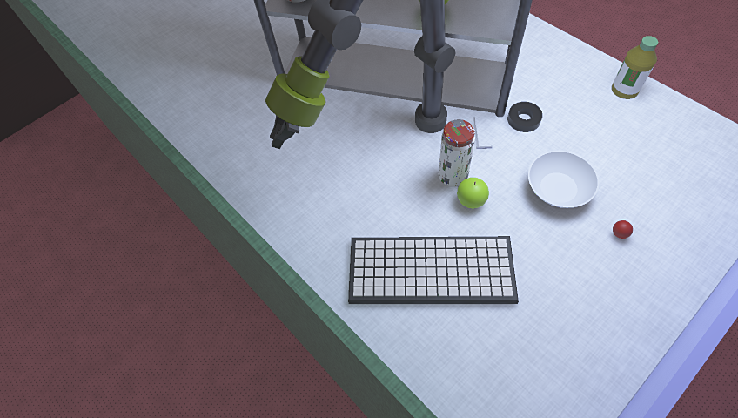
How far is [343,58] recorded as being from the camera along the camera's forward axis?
121.6 cm

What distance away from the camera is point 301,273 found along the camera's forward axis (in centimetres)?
94.5

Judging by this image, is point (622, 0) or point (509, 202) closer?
point (509, 202)

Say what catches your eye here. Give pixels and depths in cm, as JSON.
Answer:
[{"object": "bottle", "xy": [635, 69], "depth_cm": 103.4}, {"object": "ball", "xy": [622, 229], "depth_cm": 91.1}, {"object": "bowl", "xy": [563, 178], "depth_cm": 100.6}]

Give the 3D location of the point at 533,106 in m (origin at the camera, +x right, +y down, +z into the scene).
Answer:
(0.358, -0.223, 1.088)

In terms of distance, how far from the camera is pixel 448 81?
1154 mm

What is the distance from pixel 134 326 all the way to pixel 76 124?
101.7 centimetres

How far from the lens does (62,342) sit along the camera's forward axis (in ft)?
5.41

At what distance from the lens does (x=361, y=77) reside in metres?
1.18

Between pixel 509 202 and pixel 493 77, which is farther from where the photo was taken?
pixel 493 77

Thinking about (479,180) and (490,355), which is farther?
(479,180)

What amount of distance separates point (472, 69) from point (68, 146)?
5.768 feet

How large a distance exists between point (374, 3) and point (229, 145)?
439 millimetres

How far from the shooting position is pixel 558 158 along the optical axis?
3.308ft

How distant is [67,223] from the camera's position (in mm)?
1888

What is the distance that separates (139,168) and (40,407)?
903mm

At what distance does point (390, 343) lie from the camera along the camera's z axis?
34.11 inches

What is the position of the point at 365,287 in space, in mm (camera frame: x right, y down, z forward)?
(-7, 143, 904)
